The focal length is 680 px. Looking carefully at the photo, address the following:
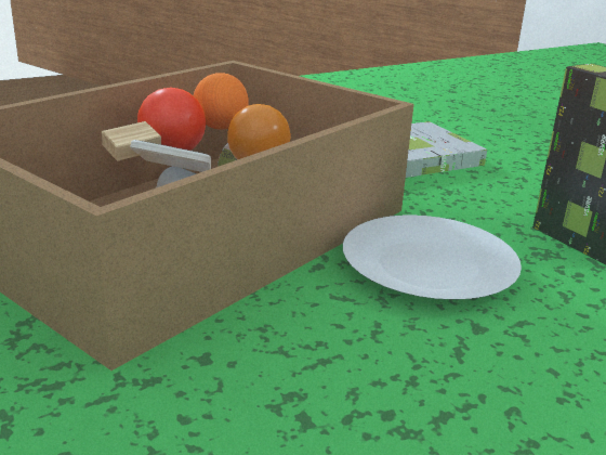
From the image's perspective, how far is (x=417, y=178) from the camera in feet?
2.736

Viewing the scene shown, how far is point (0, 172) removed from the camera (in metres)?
0.492

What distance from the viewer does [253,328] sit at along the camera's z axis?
20.88 inches

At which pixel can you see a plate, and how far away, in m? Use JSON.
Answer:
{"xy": [432, 257], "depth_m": 0.641}

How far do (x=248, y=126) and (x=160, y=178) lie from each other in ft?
0.372

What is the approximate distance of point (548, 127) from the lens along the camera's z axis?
3.449 feet

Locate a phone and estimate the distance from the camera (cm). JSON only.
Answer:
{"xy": [173, 155], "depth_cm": 57.9}

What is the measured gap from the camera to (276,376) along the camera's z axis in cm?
47.9

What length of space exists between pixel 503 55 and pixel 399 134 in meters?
0.968

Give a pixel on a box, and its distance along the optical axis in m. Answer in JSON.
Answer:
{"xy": [604, 159], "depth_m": 0.629}

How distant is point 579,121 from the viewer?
64.4 cm

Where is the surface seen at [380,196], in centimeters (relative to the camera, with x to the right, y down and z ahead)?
(7.9, -3.2, 69.7)

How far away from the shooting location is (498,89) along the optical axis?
1.255 metres

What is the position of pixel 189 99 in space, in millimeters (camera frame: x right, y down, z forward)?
(-114, -129, 681)

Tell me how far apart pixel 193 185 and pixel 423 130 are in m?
0.527

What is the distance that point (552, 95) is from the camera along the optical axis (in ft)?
4.030

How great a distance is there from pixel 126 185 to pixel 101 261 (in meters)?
0.332
